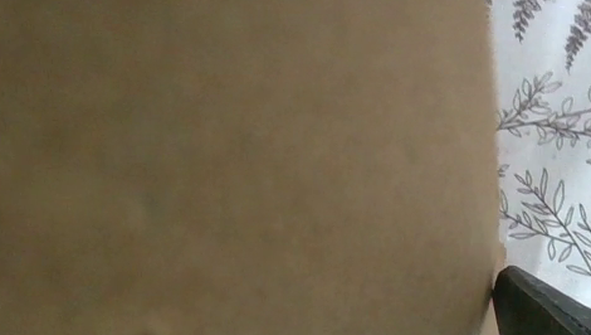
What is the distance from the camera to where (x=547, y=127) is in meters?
0.164

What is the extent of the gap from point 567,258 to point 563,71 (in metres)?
0.058

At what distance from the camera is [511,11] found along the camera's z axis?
0.562ft

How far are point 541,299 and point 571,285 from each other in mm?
61

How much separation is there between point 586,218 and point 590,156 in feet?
0.062

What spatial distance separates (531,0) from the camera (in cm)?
16.7

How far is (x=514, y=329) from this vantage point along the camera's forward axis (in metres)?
0.123

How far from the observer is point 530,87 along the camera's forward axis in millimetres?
167

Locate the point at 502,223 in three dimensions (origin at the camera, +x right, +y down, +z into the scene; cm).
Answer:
(6.8, 1.8, 17.1)

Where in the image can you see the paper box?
[147,193]

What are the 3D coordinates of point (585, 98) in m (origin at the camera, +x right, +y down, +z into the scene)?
(0.088, -0.021, 0.157)

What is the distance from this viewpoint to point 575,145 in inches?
6.24

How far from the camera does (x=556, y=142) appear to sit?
0.531ft

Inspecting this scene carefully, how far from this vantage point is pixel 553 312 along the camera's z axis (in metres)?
0.099
